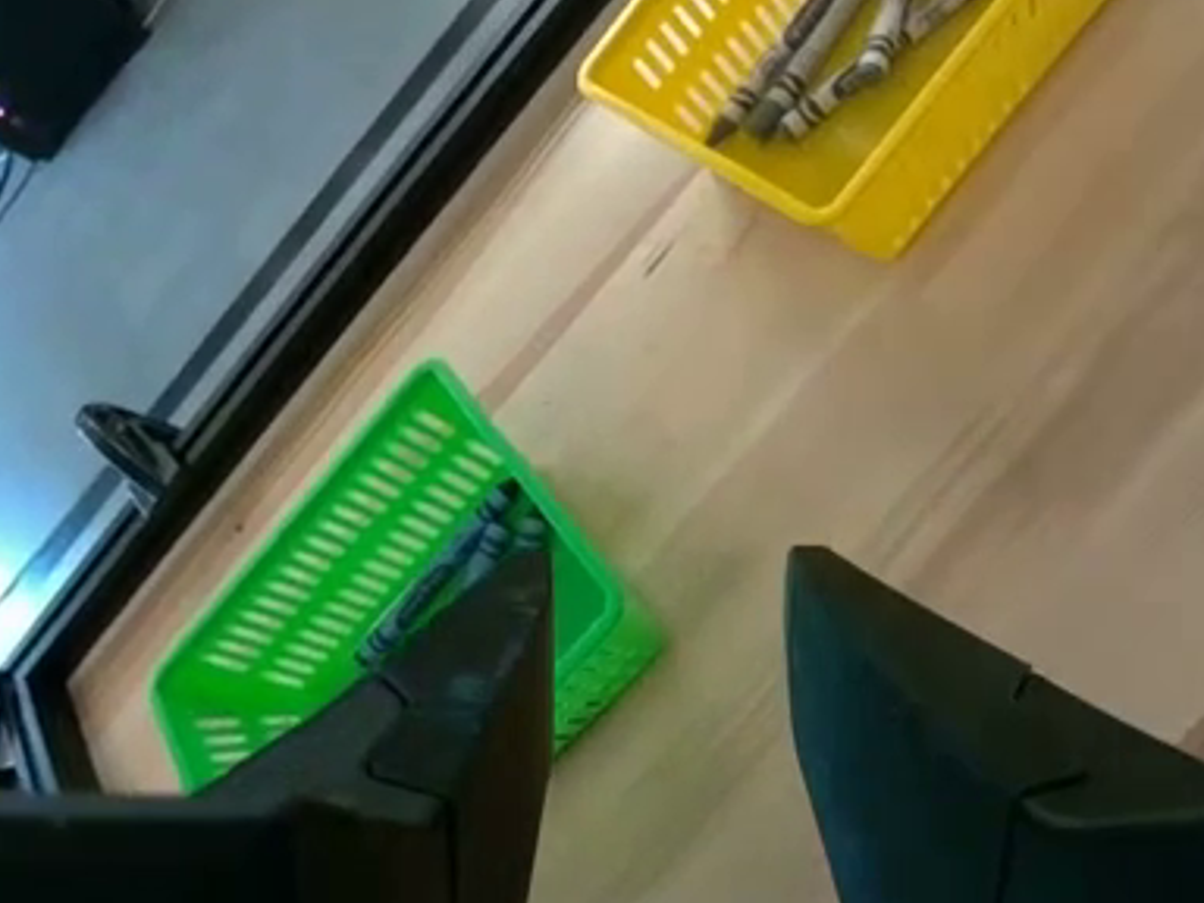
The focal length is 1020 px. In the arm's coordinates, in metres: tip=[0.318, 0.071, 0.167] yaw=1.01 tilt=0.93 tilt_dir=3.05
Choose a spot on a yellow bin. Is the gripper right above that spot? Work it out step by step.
Yellow bin: pixel (863, 177)
Going straight down, the gripper lands at: (1012, 767)
Offset right in the image: about -0.001 m
Offset up in the image: about 0.137 m
Image right, in the arm's axes = (cos(yaw), sin(yaw)) = (cos(1.01), sin(1.01)) = (0.532, 0.847)
Image up, in the arm's axes = (-sin(yaw), cos(yaw)) = (-0.847, 0.532)
Move = offset right * image right + offset up * image up = -0.001 * (0.532, 0.847) + 0.137 * (-0.847, 0.532) = (-0.117, 0.072) m
Target = tip + move = (0.318, 0.071) + (-0.117, 0.072) = (0.201, 0.143) m
Length of the move = sqrt((-0.117)^2 + 0.072^2) = 0.137 m
Lined up (within 0.02 m)? 0.137 >= 0.02, so no
